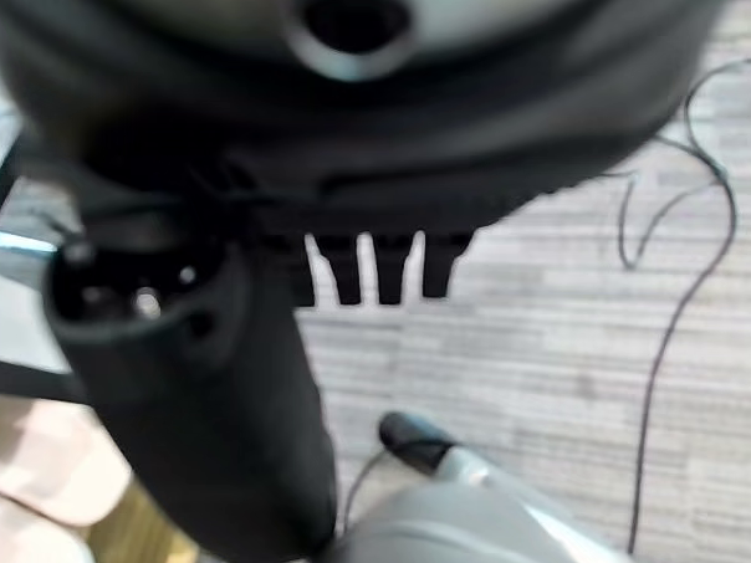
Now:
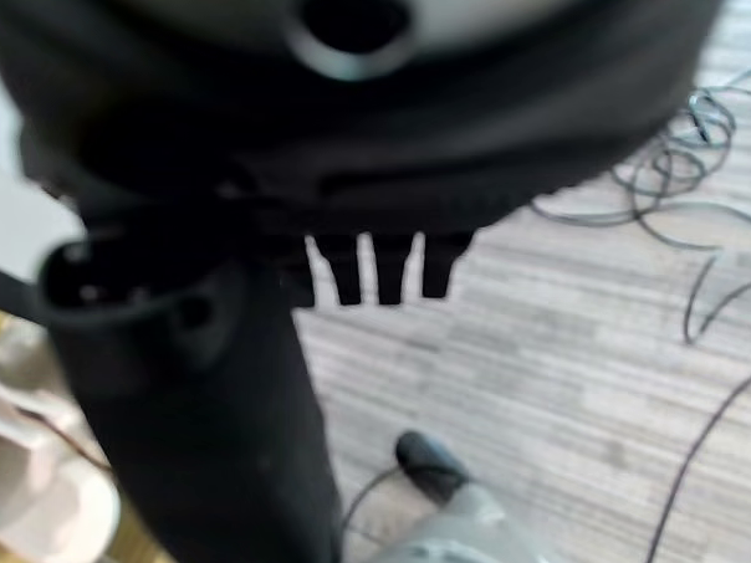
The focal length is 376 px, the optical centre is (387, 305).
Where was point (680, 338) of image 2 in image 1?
[620, 265]
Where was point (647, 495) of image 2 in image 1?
[622, 418]
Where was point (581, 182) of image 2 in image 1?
on the gripper
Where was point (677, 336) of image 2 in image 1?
[616, 263]
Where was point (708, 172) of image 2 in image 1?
hidden
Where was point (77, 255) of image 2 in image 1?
on the gripper
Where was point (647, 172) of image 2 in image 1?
hidden
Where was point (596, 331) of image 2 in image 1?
[543, 275]
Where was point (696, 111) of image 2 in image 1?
hidden
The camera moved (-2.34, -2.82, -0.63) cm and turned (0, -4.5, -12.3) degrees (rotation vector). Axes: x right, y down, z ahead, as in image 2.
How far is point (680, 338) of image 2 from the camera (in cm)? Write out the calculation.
Same point in image 1: (620, 265)
Lens distortion: small
Corrected for the turn = (620, 265) rotated by (0, 4.5, 12.3) degrees = (666, 319)
Disparity in y = 319 − 338 = -19 px
Pixels from centre = 319 − 305 = 14 px
Depth = (focal length × move down − pixels from centre × move ahead) ÷ disparity = (376 × (-2.82) − 14 × (-0.63)) ÷ (-19) = (-1060.32 − (-8.82)) ÷ (-19) = -1051.5 ÷ (-19) = 55.3 cm
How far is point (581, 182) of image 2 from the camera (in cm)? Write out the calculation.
Same point in image 1: it moves with the camera, so can't triangulate
Estimated depth ≈ 6.2 cm
